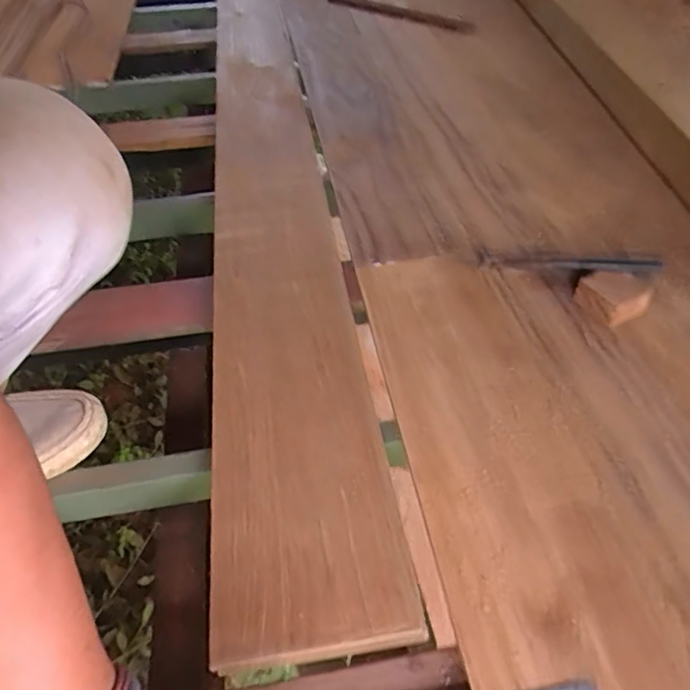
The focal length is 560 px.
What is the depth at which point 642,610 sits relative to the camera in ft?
1.511

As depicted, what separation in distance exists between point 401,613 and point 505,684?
91mm

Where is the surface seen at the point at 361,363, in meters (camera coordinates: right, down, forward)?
(0.019, 0.021, 0.642)

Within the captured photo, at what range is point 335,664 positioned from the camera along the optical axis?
1.477 feet

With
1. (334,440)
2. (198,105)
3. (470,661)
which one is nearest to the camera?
(470,661)

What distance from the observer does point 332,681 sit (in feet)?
1.458

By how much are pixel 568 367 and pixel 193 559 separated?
1.508 ft

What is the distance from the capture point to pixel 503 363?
62.8cm

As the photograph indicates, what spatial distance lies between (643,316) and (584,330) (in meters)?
0.074

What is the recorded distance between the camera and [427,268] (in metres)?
0.756

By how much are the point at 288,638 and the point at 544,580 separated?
22.0 centimetres

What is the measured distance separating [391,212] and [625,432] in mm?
443

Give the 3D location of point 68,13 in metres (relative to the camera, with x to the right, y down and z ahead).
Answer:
(-0.678, -0.816, 1.352)

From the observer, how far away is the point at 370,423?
1.956 feet

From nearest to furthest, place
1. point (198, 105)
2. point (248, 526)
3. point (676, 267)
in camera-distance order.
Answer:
point (248, 526) → point (676, 267) → point (198, 105)

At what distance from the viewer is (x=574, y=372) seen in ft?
2.060

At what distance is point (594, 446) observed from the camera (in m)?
0.556

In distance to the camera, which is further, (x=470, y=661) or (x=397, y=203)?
(x=397, y=203)

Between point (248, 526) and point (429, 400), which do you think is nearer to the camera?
point (248, 526)

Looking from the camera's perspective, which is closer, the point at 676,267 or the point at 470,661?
the point at 470,661

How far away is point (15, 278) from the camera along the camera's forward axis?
311 millimetres

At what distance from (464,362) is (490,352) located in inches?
1.39

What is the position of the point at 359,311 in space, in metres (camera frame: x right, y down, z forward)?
(0.019, -0.044, 0.723)
